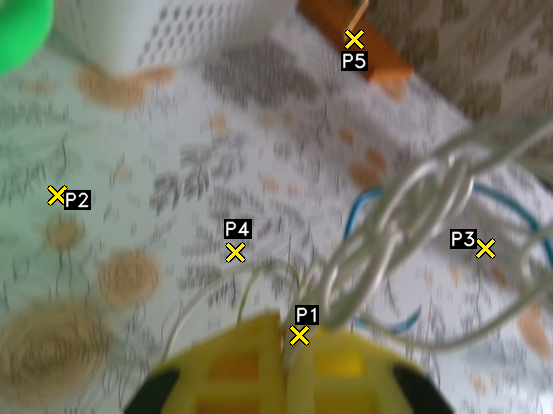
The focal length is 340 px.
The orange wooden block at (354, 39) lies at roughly 46 cm from the camera.
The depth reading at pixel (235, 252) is 20 cm.
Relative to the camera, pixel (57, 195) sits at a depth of 17 cm.
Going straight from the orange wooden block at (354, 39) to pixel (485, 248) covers 32 cm.
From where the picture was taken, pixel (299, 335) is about 7 cm away.
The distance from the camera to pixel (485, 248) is 34 cm.
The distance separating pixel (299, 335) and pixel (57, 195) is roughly 16 cm.
